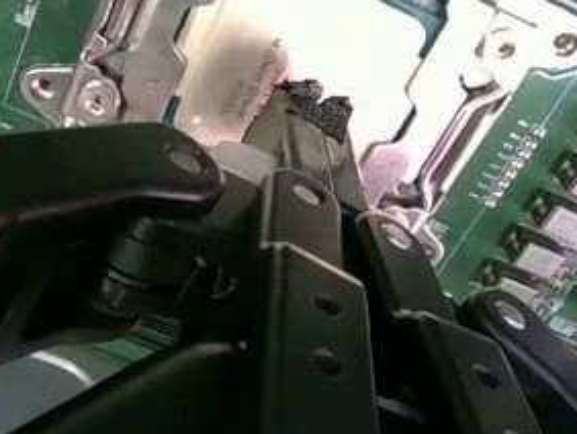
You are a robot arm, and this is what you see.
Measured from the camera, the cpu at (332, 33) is 157 millimeters away.
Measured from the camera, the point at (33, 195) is 90 millimeters away.
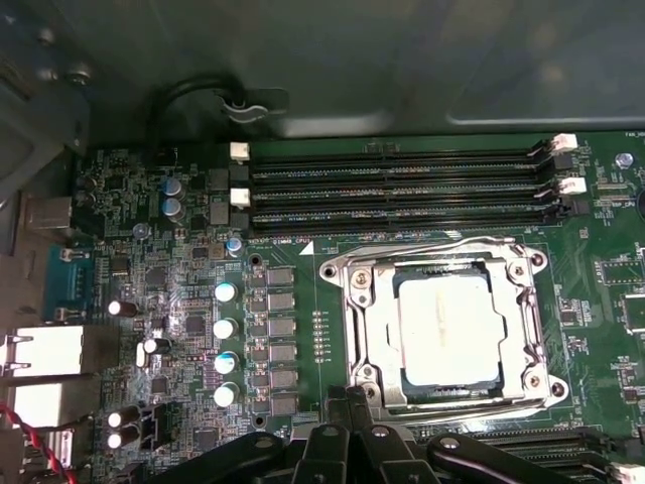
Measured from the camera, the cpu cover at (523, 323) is 168 millimeters away.
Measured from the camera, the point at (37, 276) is 153 millimeters away.
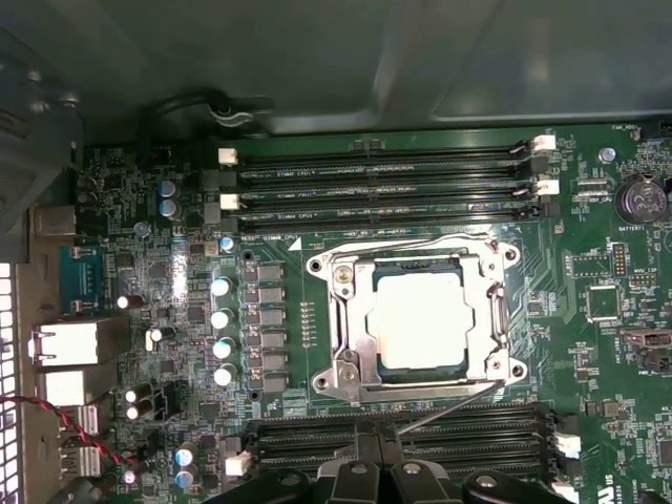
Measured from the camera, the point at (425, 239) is 198 millimeters away.
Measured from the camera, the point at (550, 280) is 201 millimeters away.
